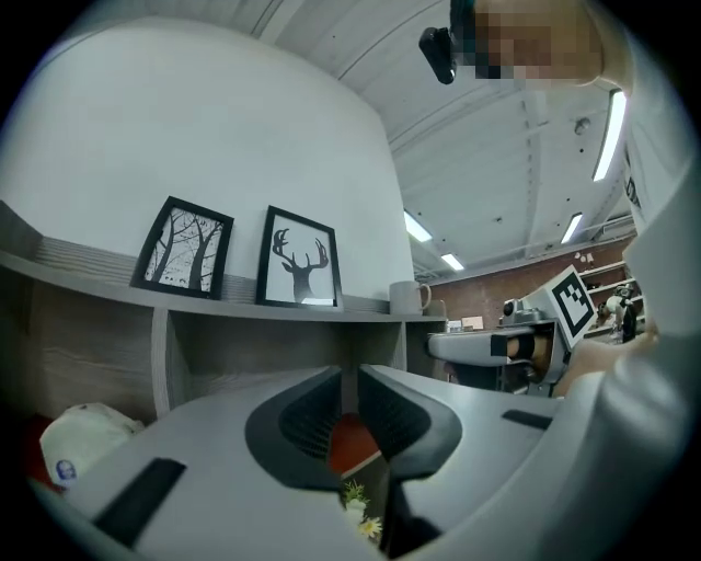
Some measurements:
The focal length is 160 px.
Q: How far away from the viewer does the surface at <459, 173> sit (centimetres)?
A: approximately 152.6cm
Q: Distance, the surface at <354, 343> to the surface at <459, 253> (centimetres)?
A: approximately 406.2cm
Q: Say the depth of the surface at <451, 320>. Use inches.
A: approximately 167.5in
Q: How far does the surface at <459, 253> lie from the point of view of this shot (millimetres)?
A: approximately 3423mm
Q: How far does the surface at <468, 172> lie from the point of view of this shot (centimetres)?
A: approximately 148.7cm
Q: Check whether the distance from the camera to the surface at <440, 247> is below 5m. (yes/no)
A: yes
